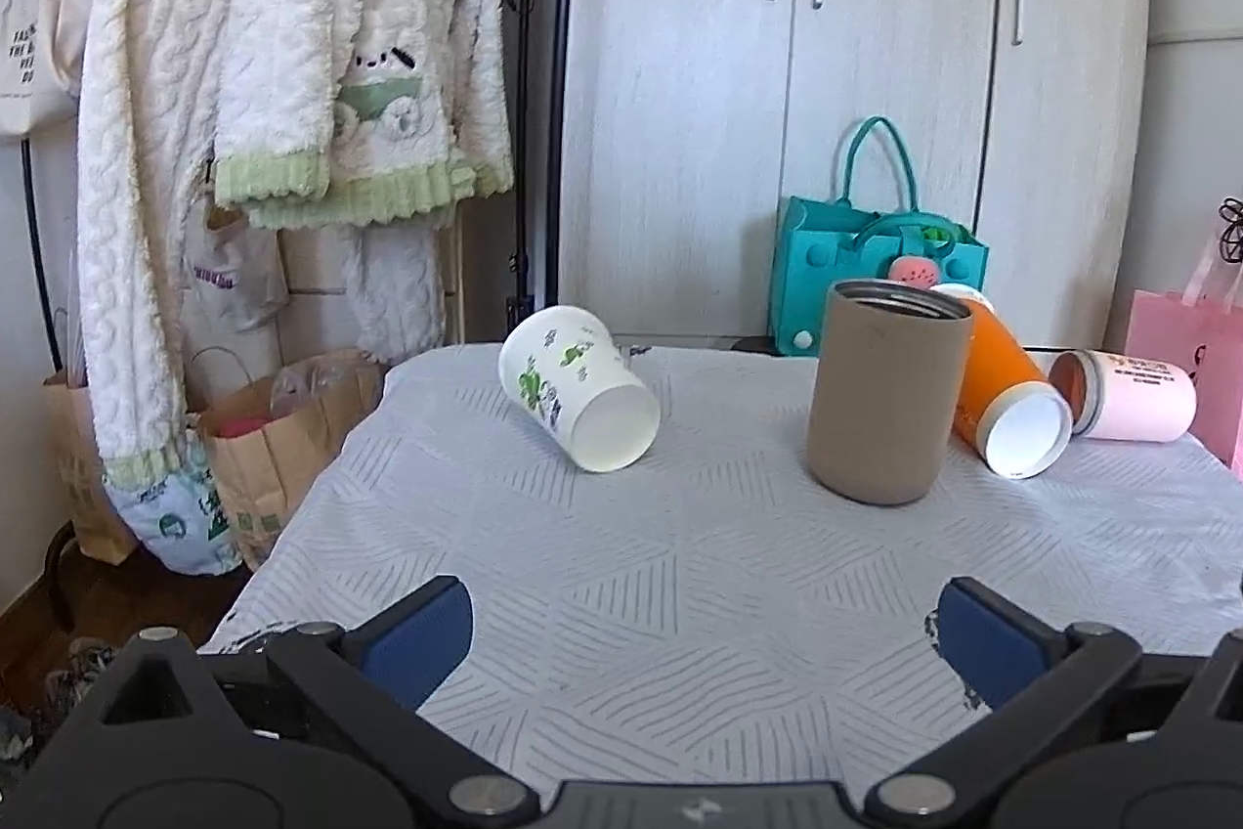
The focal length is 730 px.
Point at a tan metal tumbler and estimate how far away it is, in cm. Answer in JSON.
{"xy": [896, 345], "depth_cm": 32.6}
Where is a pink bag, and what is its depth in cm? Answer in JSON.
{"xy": [1222, 340], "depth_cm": 85.7}
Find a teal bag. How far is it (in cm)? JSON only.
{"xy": [826, 243], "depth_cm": 92.7}
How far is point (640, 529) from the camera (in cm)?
32.9
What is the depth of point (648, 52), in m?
0.974
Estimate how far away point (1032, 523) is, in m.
0.353
